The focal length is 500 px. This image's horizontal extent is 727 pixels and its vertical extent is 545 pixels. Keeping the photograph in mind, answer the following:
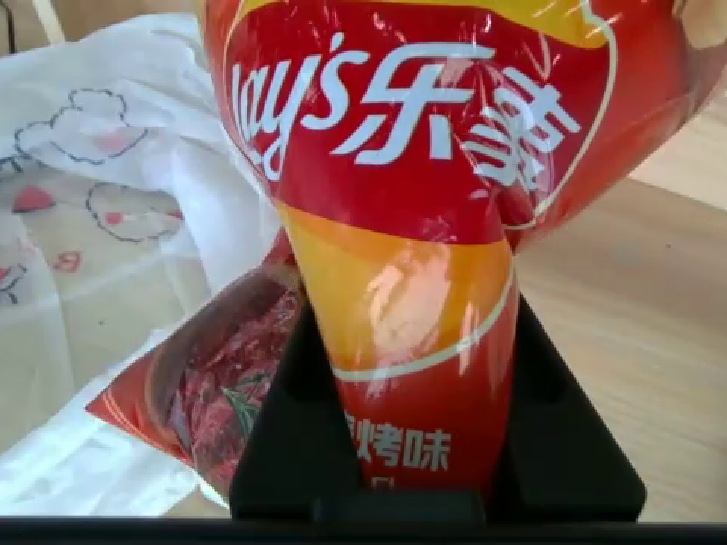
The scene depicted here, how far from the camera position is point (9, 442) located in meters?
0.277

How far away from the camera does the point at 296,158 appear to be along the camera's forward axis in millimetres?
67

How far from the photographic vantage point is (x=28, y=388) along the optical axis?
0.962ft

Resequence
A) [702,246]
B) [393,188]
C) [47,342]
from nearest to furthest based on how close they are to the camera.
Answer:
[393,188] < [47,342] < [702,246]

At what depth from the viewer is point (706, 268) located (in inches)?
16.68

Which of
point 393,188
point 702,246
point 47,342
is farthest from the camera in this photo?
point 702,246

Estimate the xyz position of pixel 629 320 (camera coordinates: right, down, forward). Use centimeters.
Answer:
(20.7, 3.7, 38.2)

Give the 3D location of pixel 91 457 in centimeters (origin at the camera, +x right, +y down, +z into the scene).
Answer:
(-11.6, 8.0, 21.4)

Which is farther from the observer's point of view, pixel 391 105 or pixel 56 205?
pixel 56 205

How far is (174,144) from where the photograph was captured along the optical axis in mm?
348

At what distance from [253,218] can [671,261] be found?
1.153ft

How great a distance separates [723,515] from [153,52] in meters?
0.462

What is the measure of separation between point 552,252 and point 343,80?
0.379m

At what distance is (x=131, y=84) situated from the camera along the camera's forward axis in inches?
12.97

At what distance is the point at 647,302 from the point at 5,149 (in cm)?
48.1

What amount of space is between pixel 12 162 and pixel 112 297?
0.386 ft

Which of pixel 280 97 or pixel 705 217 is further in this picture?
pixel 705 217

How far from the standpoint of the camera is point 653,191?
46.6 centimetres

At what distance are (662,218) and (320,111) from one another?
475mm

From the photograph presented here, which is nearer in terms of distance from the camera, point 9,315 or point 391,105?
point 391,105

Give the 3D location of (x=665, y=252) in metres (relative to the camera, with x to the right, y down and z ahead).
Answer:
(0.263, -0.018, 0.426)

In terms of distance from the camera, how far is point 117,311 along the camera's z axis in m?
0.328

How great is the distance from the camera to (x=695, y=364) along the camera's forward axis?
0.369m
